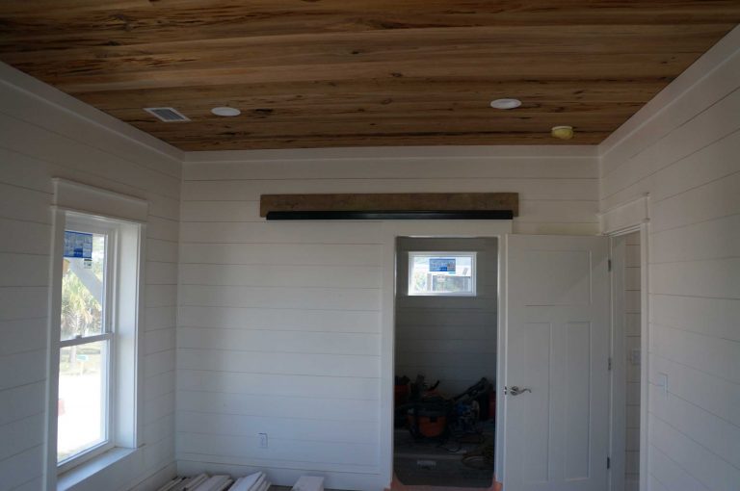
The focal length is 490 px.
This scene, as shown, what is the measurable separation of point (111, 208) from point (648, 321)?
3473 millimetres

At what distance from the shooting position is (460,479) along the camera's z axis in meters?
4.31

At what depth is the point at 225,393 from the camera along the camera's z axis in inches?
164

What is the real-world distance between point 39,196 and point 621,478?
4.30m

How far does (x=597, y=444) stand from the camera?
3.65 meters

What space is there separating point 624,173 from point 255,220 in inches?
112

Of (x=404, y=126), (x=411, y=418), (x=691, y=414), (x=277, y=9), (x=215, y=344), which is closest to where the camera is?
(x=277, y=9)

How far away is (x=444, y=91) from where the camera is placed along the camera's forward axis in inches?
112

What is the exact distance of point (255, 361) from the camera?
4.14 m

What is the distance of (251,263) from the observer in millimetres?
4191

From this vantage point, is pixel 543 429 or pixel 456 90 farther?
pixel 543 429

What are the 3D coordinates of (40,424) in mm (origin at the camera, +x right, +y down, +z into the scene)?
(-1828, 993, 2748)

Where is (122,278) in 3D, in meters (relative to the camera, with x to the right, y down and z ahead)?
(-1.82, 0.24, 3.64)

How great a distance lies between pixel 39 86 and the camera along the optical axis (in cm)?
276

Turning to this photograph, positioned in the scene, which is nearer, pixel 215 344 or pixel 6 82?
pixel 6 82

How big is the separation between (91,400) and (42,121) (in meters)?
1.88

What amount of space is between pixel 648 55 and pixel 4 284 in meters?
3.38

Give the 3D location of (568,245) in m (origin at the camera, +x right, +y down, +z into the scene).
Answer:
(1.48, 0.00, 3.67)

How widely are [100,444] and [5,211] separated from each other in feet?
5.96

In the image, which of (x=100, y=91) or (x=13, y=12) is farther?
(x=100, y=91)

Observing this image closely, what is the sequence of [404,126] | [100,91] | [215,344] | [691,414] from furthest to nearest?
[215,344] > [404,126] > [100,91] > [691,414]

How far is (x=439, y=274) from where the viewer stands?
6.38 meters

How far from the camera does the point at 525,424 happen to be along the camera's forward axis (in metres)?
3.62
